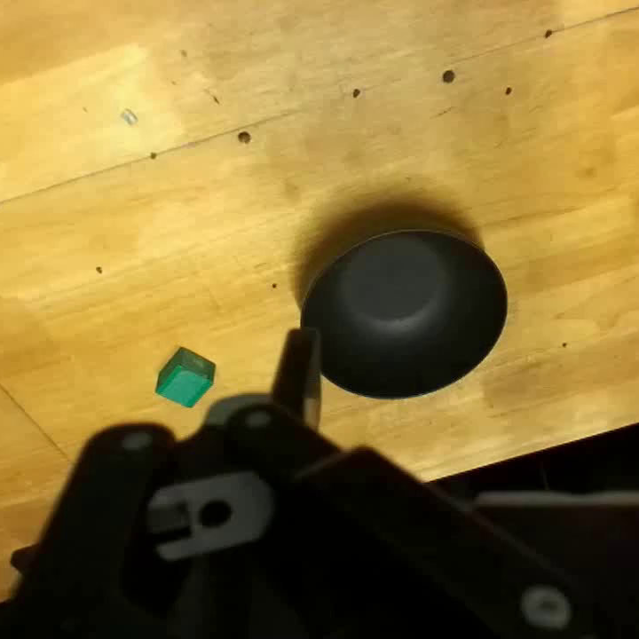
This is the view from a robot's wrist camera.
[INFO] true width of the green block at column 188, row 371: 44 millimeters
